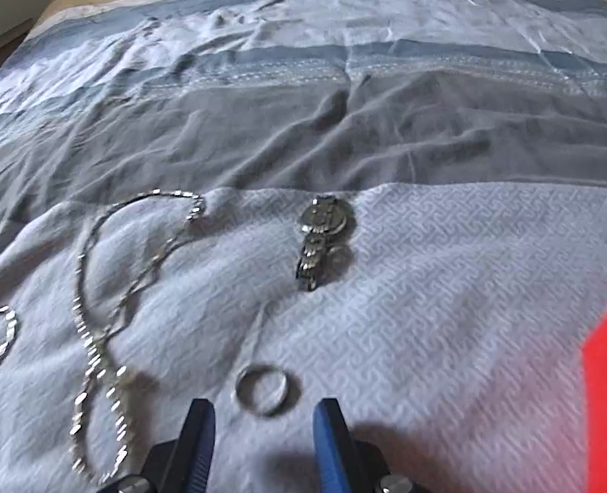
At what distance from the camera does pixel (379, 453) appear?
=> approx. 9.1 centimeters
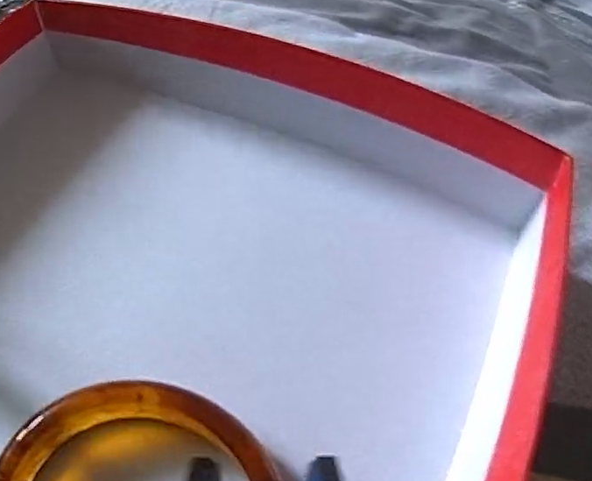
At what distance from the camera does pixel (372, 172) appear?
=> approx. 18.3 centimeters
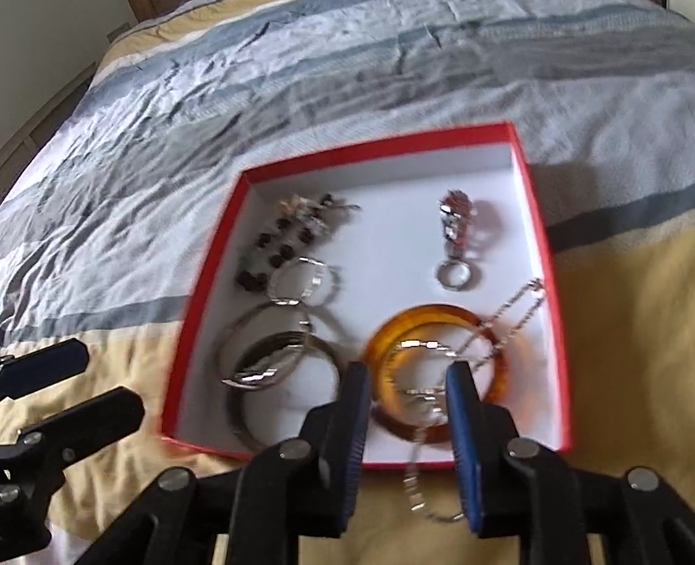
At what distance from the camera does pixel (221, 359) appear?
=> approx. 24.6 centimeters
